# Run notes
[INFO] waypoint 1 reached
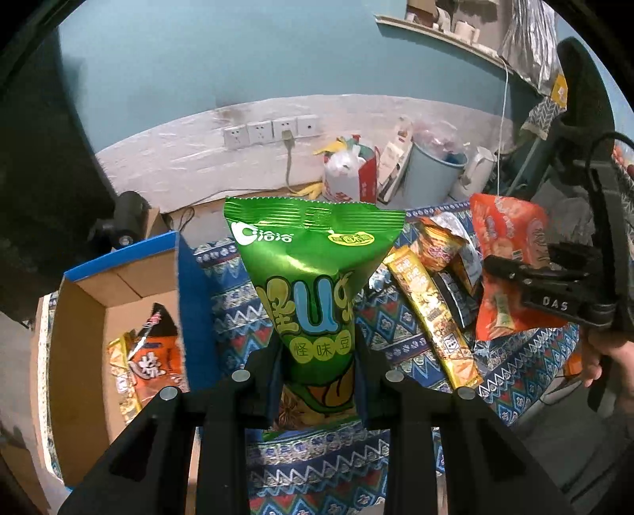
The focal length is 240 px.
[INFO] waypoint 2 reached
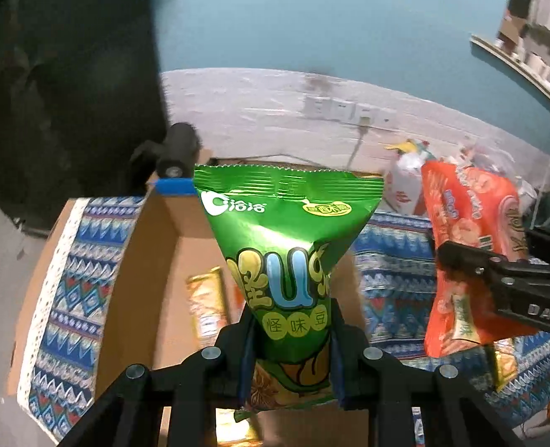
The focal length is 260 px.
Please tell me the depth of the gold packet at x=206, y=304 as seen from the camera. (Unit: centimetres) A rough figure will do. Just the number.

28

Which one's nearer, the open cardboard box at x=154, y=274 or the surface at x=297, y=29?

open cardboard box at x=154, y=274

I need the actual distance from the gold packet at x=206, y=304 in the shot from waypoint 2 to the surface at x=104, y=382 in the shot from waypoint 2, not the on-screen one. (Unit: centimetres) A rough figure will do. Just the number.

15

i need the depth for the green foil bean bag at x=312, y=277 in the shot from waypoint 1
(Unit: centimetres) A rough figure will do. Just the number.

8

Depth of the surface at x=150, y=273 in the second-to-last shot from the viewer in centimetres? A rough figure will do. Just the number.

28

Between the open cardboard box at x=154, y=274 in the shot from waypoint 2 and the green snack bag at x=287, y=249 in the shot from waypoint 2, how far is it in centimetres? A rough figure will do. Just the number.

26

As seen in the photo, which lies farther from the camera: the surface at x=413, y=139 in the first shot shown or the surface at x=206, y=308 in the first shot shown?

surface at x=413, y=139 in the first shot shown

